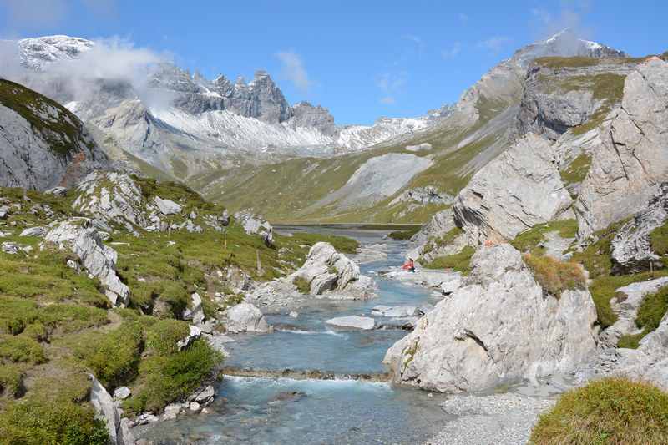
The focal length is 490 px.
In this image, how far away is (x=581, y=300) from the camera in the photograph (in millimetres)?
34750

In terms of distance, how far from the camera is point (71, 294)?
29.9m

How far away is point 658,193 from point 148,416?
46.4 metres

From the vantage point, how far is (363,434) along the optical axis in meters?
24.5

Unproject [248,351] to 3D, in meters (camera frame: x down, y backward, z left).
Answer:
(10.33, -39.25, 6.83)

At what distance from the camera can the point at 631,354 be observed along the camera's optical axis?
28609 mm

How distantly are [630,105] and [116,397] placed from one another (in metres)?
60.8

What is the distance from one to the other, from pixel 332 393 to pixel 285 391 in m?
2.96

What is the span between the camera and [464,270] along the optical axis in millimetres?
79500

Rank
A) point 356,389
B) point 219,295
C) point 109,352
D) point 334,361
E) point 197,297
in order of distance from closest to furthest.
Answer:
point 109,352 → point 356,389 → point 334,361 → point 197,297 → point 219,295

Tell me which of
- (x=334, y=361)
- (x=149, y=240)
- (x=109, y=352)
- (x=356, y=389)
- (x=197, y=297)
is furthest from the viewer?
(x=149, y=240)

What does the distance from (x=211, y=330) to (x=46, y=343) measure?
2025cm

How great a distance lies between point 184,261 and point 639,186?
173ft

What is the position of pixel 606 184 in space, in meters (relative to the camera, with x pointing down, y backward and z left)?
(-4.44, -56.88, -31.53)

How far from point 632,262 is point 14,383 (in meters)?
43.6

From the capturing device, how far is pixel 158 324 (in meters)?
30.2

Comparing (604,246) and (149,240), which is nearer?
(604,246)

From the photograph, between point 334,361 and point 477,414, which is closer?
point 477,414

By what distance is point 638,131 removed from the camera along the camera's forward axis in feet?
183

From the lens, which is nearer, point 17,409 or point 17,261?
point 17,409

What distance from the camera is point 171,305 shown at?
42094 mm

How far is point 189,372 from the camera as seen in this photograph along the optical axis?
27906mm

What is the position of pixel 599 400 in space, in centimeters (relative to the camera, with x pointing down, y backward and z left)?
(607, -1680, -905)
